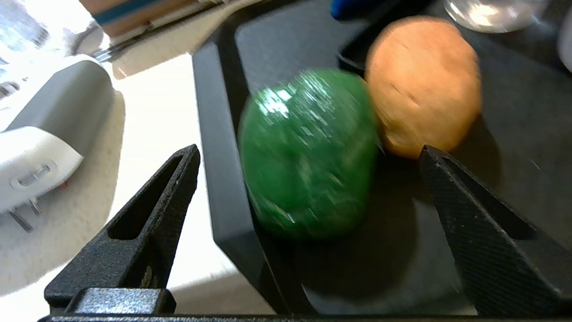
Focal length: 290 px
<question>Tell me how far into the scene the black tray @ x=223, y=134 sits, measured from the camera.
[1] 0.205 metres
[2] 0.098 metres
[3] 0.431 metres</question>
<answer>1</answer>
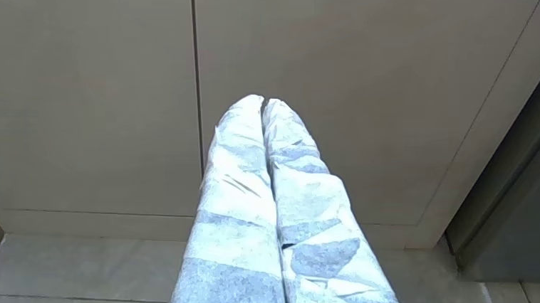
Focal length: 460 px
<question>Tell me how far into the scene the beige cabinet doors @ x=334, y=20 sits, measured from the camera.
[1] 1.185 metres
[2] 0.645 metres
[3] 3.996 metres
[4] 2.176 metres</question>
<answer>2</answer>
